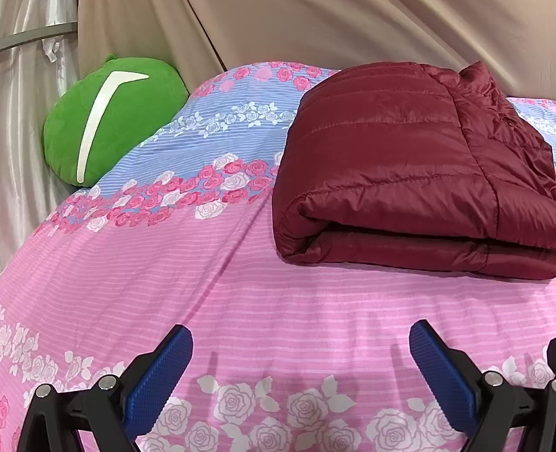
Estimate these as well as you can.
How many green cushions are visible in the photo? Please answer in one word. One
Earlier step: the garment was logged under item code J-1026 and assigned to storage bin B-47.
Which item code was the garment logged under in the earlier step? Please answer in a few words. Item code J-1026
In this image, is the green plush cushion located at (112,119) over 710 mm away from the camera? (yes/no) No.
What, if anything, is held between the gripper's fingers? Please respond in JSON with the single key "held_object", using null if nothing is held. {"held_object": null}
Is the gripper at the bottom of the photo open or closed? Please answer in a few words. The gripper is open.
